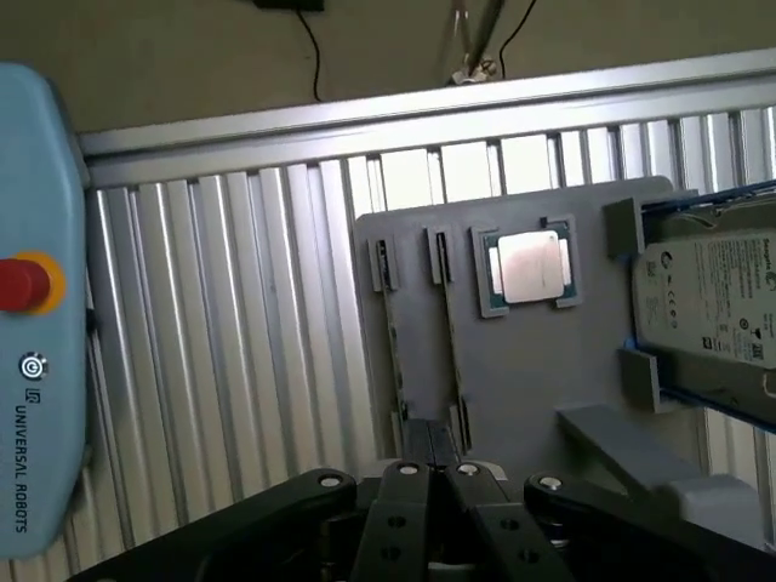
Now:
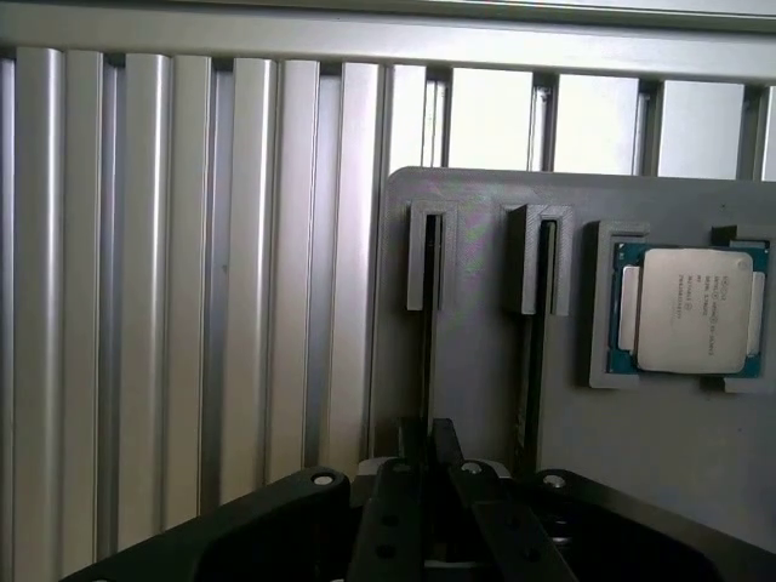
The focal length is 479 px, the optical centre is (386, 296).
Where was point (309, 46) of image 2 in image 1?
[299, 156]
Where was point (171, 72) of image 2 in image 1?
[224, 183]
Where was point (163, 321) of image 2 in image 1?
[243, 324]
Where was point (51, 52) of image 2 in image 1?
[157, 185]
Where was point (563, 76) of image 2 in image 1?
[443, 147]
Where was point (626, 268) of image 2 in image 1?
[490, 249]
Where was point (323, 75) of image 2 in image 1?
[309, 171]
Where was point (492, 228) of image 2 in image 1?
[417, 240]
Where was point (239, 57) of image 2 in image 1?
[259, 169]
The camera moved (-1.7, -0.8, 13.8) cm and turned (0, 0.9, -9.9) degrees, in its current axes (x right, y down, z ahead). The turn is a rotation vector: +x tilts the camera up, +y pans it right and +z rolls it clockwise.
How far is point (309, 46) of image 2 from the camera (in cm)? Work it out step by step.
Match in image 1: (299, 156)
Lens distortion: small
Corrected for the turn = (299, 156) rotated by (0, -0.9, 9.9) degrees = (317, 142)
Disparity in y = 142 - 46 = 96 px
Pixels from centre = 142 - 296 = -154 px
Depth = (focal length * move down - pixels from centre * move ahead) / disparity = (479 * (-0.8) - (-154) * 13.8) / 96 = (-383.2 - (-2125.2)) / 96 = 1742 / 96 = 18.1 cm
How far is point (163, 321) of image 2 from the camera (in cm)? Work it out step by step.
Match in image 1: (243, 324)
Lens distortion: small
Corrected for the turn = (243, 324) rotated by (0, -0.9, 9.9) degrees = (232, 298)
Disparity in x = 232 - 163 = 69 px
Pixels from centre = 232 - 386 = -154 px
Depth = (focal length * move right - pixels from centre * move ahead) / disparity = (479 * (-1.7) - (-154) * 13.8) / 69 = (-814.3 - (-2125.2)) / 69 = 1310.9 / 69 = 19.0 cm
